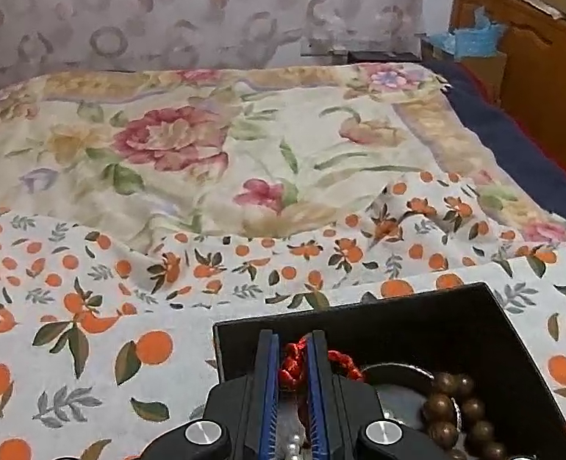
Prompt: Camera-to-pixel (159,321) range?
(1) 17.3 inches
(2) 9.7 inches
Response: 2

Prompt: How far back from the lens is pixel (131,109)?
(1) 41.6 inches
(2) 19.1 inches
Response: 1

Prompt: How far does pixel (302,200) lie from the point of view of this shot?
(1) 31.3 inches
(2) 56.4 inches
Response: 1

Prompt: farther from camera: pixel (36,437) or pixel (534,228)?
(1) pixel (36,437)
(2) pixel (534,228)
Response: 2

